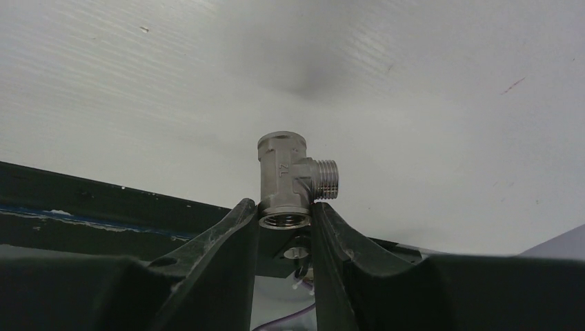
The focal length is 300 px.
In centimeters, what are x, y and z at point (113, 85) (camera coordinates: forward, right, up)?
(18.0, -10.8, 4.8)

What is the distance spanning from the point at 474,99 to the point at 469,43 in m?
0.048

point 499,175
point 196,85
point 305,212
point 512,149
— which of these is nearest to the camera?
point 305,212

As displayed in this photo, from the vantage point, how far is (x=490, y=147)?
0.814ft

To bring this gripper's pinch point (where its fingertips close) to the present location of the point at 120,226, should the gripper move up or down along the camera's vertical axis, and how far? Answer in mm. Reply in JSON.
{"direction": "down", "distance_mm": 42}

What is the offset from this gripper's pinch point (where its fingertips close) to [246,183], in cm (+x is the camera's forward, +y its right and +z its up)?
(11.4, -3.6, 0.1)

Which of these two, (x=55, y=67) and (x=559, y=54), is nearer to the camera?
(x=55, y=67)

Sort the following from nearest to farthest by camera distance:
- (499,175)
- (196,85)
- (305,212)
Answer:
(305,212) < (196,85) < (499,175)

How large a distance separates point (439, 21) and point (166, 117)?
0.584 feet

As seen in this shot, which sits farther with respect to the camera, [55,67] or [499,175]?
[499,175]

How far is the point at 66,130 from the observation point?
205 mm

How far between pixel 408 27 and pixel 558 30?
0.097 metres

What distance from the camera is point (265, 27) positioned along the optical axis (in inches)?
6.28

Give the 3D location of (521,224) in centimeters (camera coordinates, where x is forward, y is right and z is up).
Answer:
(35.9, 28.2, -7.4)

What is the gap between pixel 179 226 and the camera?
301 mm

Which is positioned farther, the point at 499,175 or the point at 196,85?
the point at 499,175

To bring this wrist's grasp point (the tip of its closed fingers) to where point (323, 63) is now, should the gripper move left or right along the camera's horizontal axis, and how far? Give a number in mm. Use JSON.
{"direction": "right", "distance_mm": 22}

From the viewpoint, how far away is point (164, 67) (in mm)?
173

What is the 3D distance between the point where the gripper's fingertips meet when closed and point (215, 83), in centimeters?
8.8

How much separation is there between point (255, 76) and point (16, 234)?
292 millimetres

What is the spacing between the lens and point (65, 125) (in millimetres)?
201

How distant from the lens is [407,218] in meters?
0.328

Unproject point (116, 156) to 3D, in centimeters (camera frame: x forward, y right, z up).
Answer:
(22.5, -13.2, 0.5)

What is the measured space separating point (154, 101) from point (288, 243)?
0.768ft

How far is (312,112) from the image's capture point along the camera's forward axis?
0.206m

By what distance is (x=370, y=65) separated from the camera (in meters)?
0.182

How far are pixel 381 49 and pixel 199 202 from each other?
0.655 feet
